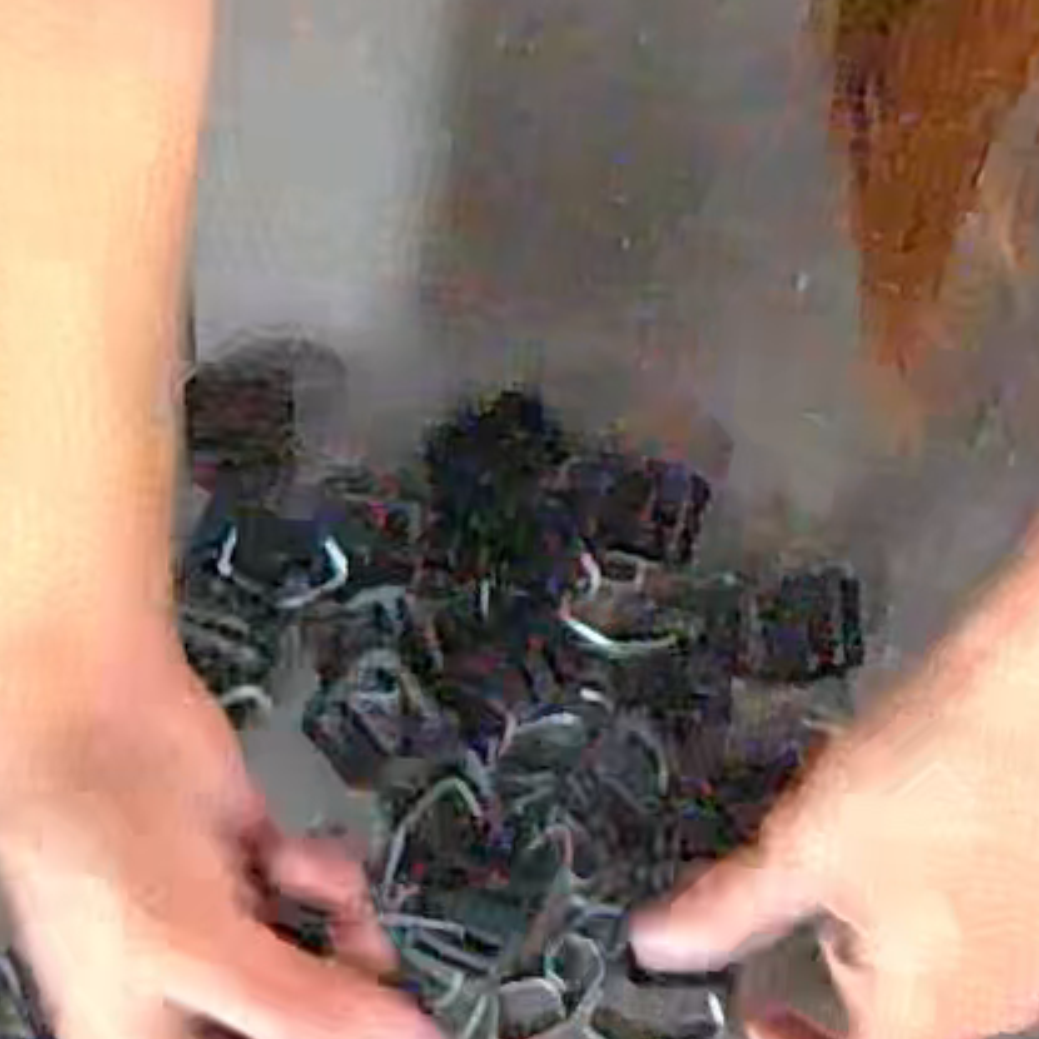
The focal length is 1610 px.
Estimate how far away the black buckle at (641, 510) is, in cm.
44.1
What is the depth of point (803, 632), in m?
0.437
